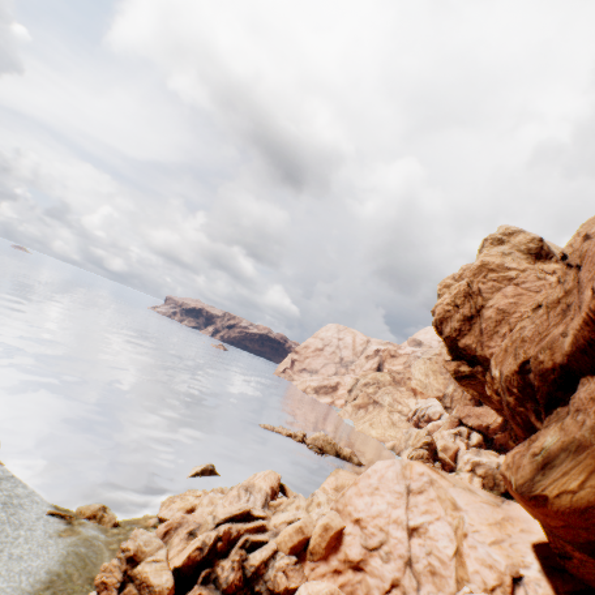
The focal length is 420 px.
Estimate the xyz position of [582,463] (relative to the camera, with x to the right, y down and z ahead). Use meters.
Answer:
(8.01, 4.71, 11.19)

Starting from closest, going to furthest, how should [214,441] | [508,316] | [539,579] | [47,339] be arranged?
[539,579] → [508,316] → [214,441] → [47,339]

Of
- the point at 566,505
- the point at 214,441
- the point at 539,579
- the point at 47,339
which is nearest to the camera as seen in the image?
the point at 566,505

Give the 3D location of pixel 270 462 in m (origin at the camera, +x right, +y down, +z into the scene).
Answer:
(-3.14, 19.75, 48.54)

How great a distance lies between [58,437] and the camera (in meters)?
33.9

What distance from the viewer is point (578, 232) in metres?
19.4

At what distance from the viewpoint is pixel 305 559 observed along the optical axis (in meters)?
19.9

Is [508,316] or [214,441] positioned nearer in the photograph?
[508,316]

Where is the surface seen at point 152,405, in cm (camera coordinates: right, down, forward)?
(-1856, 1399, 5335)

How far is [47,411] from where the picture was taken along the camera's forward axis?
1516 inches

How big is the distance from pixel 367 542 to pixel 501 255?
49.5 metres

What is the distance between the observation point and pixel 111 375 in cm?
6059

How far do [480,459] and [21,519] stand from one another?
234ft

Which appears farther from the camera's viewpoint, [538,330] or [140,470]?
[140,470]

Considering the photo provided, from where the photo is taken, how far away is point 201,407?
2437 inches

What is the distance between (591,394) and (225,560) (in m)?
17.6

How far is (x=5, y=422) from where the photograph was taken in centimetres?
3326

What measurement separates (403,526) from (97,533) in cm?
1678

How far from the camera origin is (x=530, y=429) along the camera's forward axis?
16.3 metres

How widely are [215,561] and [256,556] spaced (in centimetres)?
194

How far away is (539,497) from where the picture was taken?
12468mm

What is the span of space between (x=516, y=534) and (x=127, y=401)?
4571cm

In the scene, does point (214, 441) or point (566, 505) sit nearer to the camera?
point (566, 505)
